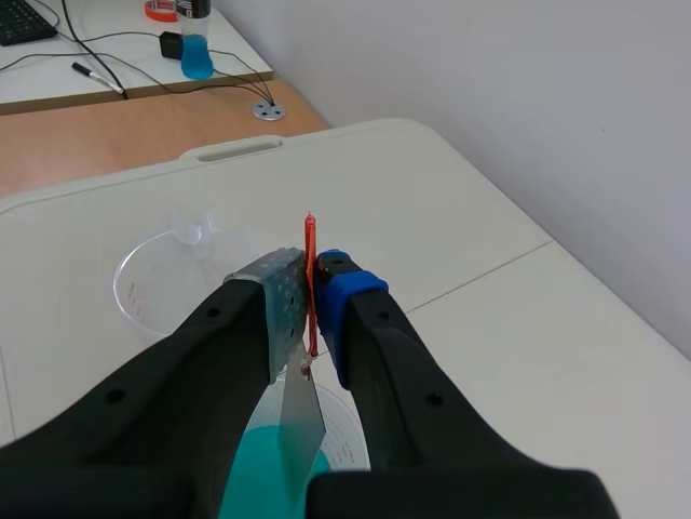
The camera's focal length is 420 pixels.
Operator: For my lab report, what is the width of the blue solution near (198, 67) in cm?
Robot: Something like 5.8 cm.
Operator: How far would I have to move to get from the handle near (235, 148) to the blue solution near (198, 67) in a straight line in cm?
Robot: roughly 55.7 cm
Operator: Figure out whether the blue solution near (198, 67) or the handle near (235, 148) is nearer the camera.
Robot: The handle is closer to the camera.
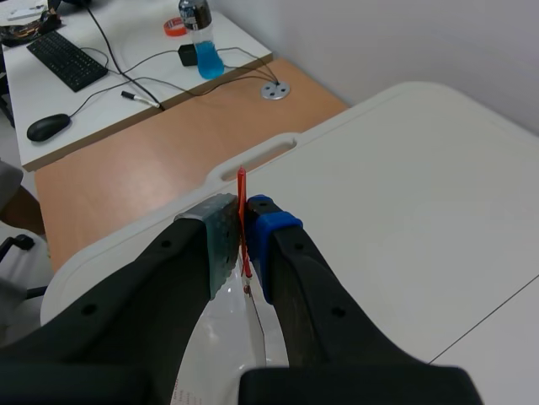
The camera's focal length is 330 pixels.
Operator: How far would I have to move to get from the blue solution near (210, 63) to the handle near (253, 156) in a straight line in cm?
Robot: roughly 55.8 cm
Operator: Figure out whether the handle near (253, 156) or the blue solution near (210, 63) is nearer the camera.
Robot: The handle is closer to the camera.
